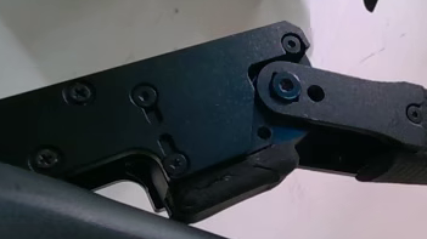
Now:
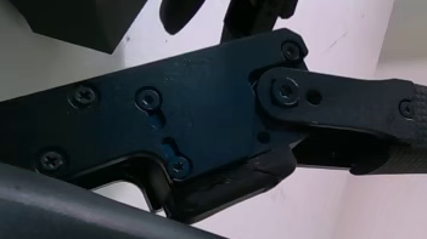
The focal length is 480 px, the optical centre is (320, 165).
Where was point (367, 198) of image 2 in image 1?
[387, 216]
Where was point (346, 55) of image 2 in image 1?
[381, 68]
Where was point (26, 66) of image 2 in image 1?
[77, 16]
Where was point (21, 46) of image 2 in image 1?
out of view
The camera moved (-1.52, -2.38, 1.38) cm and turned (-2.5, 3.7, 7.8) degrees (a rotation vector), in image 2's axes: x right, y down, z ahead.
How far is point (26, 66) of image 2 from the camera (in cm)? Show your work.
Match in image 1: (77, 16)
Lens distortion: small
With the camera's turn undone = (77, 16) rotated by (2.5, -3.7, -7.8) degrees = (12, 25)
Parallax in y = 25 - 66 = -41 px
Pixels from centre = 25 - 165 = -140 px
Depth = (focal length * move down - pixels from centre * move ahead) / parallax = (480 * (-2.38) - (-140) * 1.38) / (-41) = (-1142.4 - (-193.2)) / (-41) = -949.2 / (-41) = 23.2 cm
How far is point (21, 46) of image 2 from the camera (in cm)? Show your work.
Match in image 1: out of view, so can't triangulate
Estimated depth ~ 22.6 cm
